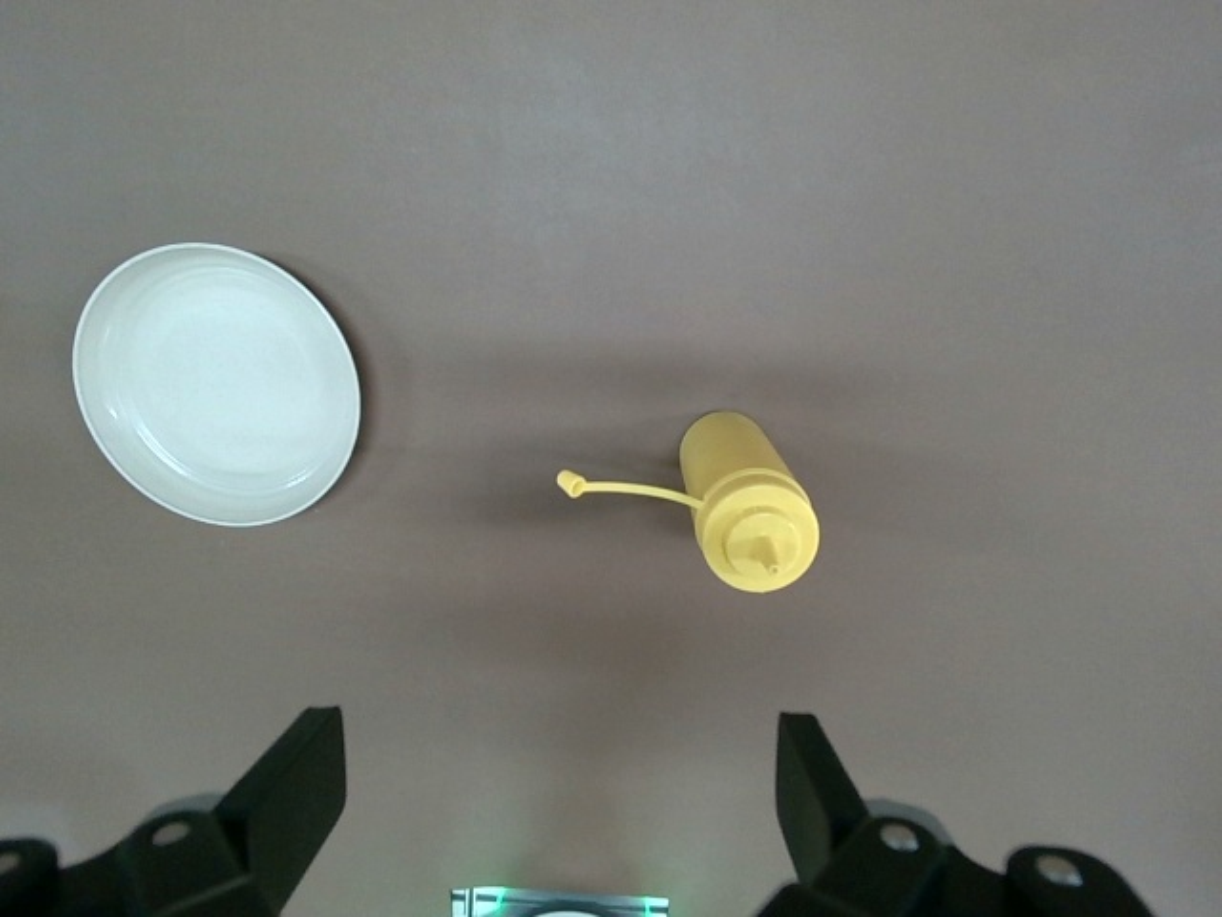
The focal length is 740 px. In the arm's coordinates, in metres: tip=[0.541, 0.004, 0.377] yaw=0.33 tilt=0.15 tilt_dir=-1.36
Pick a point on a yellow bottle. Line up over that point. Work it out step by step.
Yellow bottle: at (753, 514)
Spot straight below the gripper: (604, 405)
Error right in the image ≈ 0.078 m
Error up in the image ≈ -0.025 m
Image right, in the arm's axes = (cos(yaw), sin(yaw)) = (cos(0.33), sin(0.33)) = (0.946, 0.324)
Image up, in the arm's axes = (-sin(yaw), cos(yaw)) = (-0.324, 0.946)
Move = error right × image right + error up × image up = 0.078 × (0.946, 0.324) + (-0.025) × (-0.324, 0.946) = (0.082, 0.002) m
Goal = tip + move = (0.541, 0.004) + (0.082, 0.002) = (0.623, 0.006) m
Length of the move = √(0.082² + 0.002²) = 0.082 m
Already lined up (within 0.02 m)? 0.082 ≥ 0.02, so no
